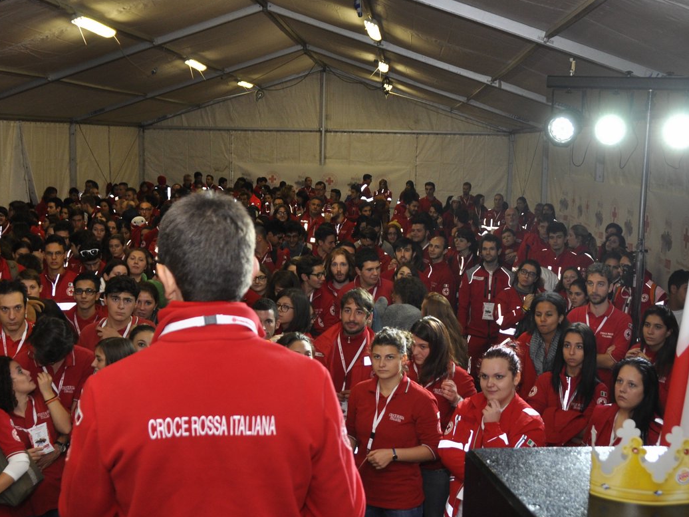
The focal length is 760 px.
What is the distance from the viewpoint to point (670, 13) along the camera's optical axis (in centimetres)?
479

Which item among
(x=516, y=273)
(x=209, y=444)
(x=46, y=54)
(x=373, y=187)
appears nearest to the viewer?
(x=209, y=444)

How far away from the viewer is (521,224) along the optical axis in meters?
13.7

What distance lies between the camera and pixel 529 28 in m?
7.08

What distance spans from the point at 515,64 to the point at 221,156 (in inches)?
550

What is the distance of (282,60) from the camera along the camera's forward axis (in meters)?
18.0

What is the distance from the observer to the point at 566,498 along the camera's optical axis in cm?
137

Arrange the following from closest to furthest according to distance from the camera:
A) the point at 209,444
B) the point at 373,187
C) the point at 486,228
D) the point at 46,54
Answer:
the point at 209,444
the point at 46,54
the point at 486,228
the point at 373,187

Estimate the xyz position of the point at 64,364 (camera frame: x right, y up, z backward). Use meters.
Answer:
(-1.57, -0.60, -4.32)

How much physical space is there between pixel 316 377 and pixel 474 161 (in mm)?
19449

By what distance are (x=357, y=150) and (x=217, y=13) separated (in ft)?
32.7

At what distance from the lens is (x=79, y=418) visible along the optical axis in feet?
4.84

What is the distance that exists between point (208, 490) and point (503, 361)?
2.44 metres

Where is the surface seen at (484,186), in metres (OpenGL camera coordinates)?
(3.76, 1.92, -20.48)

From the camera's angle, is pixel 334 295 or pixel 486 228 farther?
pixel 486 228

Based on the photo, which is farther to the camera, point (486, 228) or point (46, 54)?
point (486, 228)

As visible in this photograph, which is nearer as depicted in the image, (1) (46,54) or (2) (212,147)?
(1) (46,54)

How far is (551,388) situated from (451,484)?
1105 mm

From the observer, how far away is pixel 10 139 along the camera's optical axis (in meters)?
15.1

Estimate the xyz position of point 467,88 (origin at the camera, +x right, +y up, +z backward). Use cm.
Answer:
(217, 298, -1347)

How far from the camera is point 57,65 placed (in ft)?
40.2

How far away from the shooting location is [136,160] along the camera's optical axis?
21.8 m

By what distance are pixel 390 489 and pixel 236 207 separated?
262 centimetres
